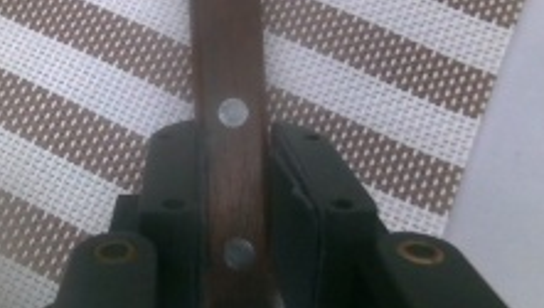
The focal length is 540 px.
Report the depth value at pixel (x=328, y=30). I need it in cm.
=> 11.8 cm
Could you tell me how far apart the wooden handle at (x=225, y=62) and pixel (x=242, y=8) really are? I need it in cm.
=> 1.1 cm
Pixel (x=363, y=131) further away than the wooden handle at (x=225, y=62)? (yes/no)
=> yes
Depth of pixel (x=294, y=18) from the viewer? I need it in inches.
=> 4.6 in
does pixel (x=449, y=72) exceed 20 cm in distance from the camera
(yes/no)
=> no
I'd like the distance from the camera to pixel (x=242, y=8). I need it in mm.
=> 94 mm
